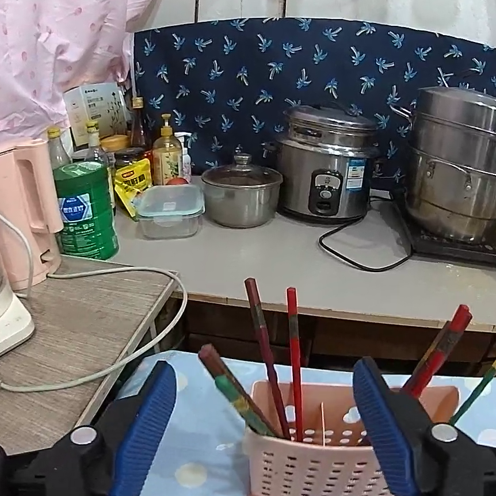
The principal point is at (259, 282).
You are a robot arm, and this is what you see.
**Question:** position of the green canister wrt camera, x right, y down, z forward, units cm?
**Answer:** (-33.1, -6.5, 62.1)

**Question:** quick one: x, y, z of the rice cooker from the camera in cm? axes x right, y down, z forward.
**Answer:** (14.2, -26.1, 75.0)

